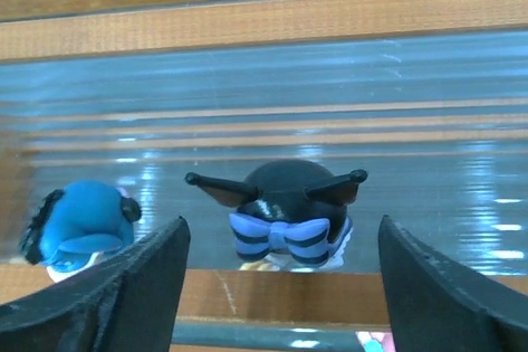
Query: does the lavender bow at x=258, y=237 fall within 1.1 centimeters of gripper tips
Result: no
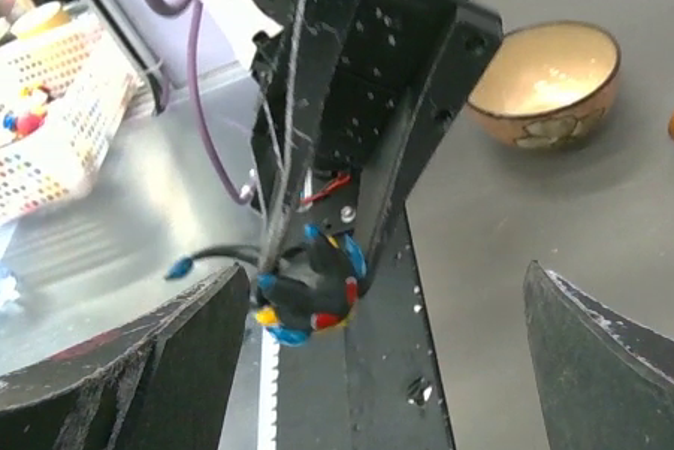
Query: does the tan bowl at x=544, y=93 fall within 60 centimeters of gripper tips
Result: yes
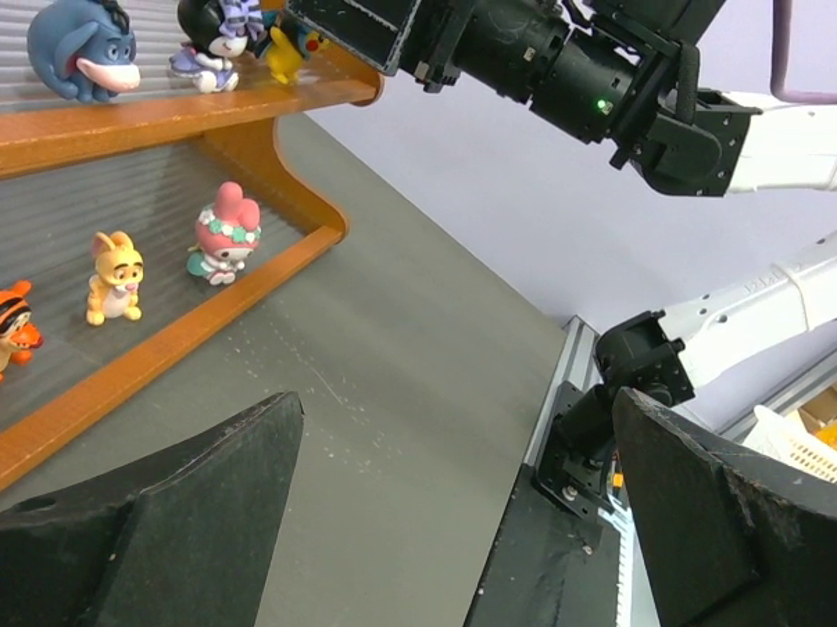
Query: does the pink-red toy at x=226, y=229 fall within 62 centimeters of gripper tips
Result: yes
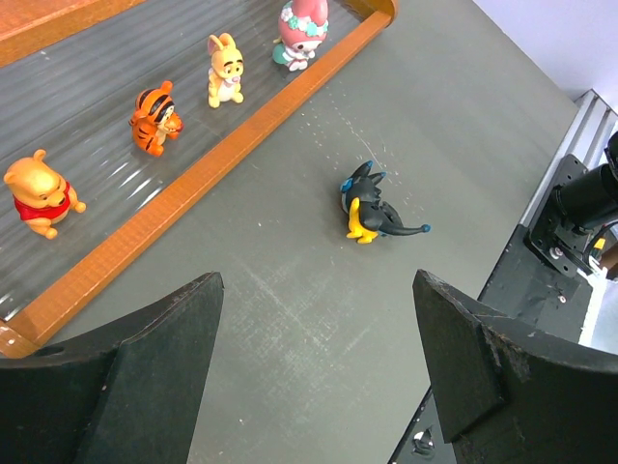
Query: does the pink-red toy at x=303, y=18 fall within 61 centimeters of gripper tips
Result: yes
